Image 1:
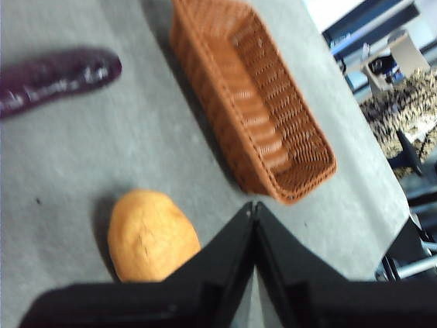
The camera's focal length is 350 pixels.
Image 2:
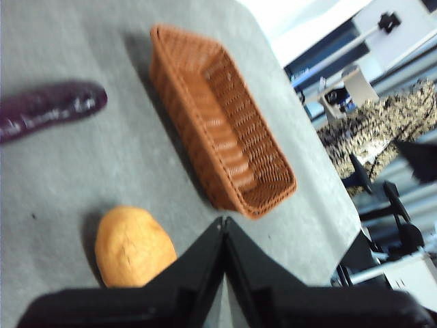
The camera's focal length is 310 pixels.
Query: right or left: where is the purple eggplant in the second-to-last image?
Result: Left.
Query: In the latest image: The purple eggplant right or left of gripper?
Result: Left.
